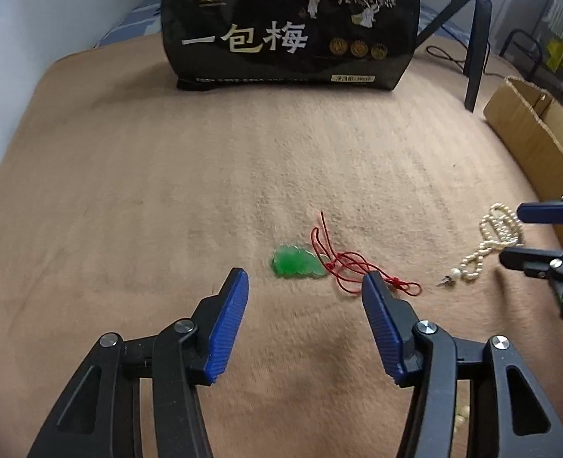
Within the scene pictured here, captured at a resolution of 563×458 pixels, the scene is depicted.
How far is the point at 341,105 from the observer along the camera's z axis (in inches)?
8.54

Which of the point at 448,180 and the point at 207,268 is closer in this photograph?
the point at 207,268

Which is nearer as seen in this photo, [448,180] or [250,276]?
[250,276]

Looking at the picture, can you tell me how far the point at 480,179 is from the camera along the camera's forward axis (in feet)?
0.610

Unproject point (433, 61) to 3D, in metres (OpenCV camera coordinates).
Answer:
(0.230, -0.254, 0.297)

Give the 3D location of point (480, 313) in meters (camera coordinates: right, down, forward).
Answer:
(0.130, 0.060, 0.133)

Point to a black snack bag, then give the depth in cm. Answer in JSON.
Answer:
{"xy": [289, 18], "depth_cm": 17.4}

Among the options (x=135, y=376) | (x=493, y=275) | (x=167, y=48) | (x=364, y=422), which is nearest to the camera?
(x=135, y=376)

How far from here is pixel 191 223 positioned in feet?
0.517

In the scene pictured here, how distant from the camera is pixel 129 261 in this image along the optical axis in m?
0.144

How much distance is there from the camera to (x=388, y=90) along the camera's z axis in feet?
0.778

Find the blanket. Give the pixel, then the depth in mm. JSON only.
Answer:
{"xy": [129, 194], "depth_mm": 165}

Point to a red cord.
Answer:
(347, 266)

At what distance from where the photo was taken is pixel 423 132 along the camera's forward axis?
208 mm

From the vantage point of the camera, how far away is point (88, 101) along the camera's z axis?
0.214m

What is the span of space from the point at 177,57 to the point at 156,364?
0.776 ft

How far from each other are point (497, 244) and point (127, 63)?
0.442 m

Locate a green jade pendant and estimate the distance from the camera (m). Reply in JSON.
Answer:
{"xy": [297, 264], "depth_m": 0.149}

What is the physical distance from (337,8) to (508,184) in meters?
0.232

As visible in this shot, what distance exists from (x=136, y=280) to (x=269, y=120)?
0.155m

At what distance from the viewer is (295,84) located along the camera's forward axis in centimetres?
22.9
